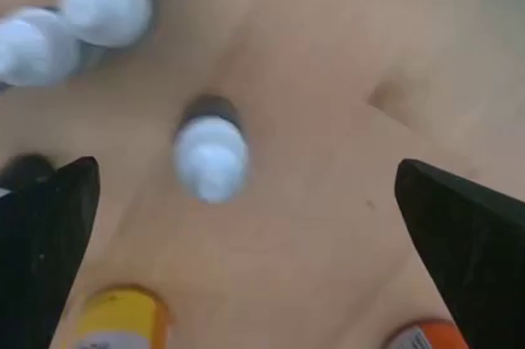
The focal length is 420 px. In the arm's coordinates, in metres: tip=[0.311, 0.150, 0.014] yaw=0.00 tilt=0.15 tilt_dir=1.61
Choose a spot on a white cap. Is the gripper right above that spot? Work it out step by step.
White cap: at (104, 1)
Where the gripper would land: (239, 162)
Gap right in the picture: about -0.031 m
Gap up in the picture: about 0.047 m
Picture right, in the arm's axes = (cos(yaw), sin(yaw)) = (cos(0.00), sin(0.00)) = (1.000, 0.000)
Picture up, in the arm's axes = (-sin(yaw), cos(yaw)) = (0.000, 1.000)
Move = gap right * picture right + gap up * picture up = -0.031 * (1.000, 0.000) + 0.047 * (0.000, 1.000) = (-0.031, 0.047) m
Target = tip + move = (0.311, 0.150) + (-0.031, 0.047) = (0.280, 0.197) m
Distance to move = sqrt((-0.031)^2 + 0.047^2) = 0.056 m
Lined up (within 0.02 m)? 0.056 >= 0.02, so no
